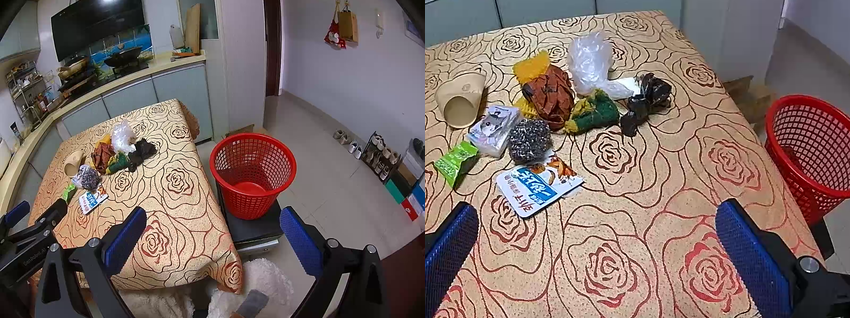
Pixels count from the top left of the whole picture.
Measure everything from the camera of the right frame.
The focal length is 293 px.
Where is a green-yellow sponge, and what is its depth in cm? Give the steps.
Location: (592, 112)
Opposite edges: (570, 117), (617, 104)
Span in pixels = √((617 - 570)² + (117 - 104)²) = 49 px
Real span ≈ 6.1 cm
Distance = focal length · real span / span in pixels = 293 · 6.1 / 49 = 36.5 cm
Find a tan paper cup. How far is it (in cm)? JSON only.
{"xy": [460, 100], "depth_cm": 37.9}
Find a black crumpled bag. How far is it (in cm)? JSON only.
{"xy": [646, 102], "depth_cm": 35.9}
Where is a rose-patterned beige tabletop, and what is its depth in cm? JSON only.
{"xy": [608, 268], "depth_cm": 24.8}
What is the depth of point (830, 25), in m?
1.543
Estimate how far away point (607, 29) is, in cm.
59.4
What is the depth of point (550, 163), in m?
0.342
